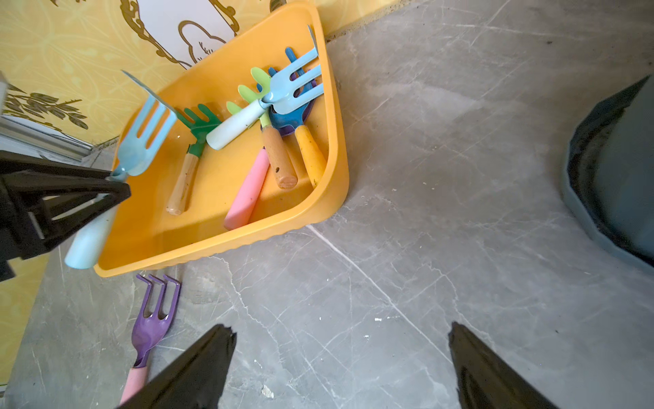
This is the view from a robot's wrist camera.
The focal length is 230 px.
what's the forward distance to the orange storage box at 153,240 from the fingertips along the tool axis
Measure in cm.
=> 22.8 cm.
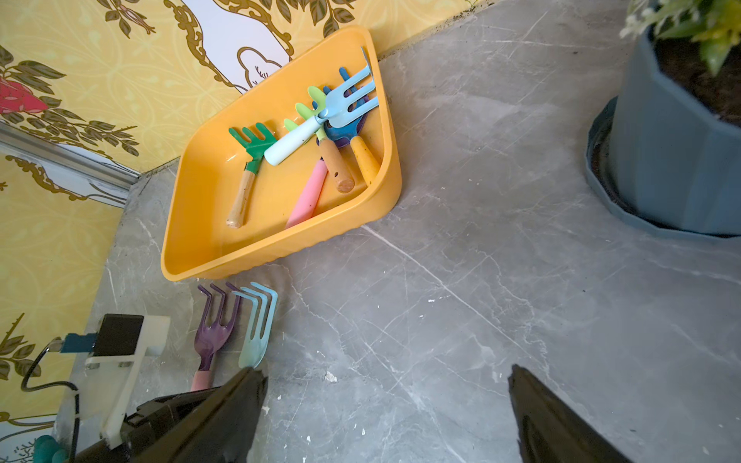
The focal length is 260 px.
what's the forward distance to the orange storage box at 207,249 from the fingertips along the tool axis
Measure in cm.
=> 29.0 cm.
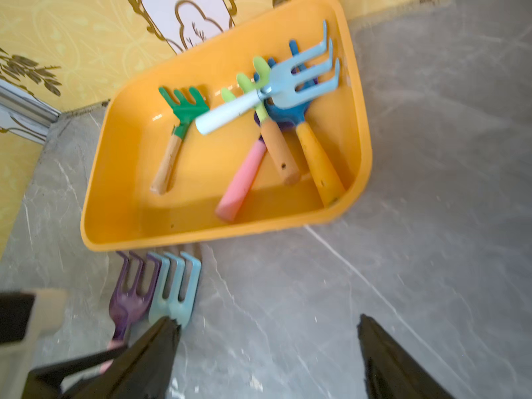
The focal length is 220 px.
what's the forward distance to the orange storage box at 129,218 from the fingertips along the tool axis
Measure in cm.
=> 23.4 cm.
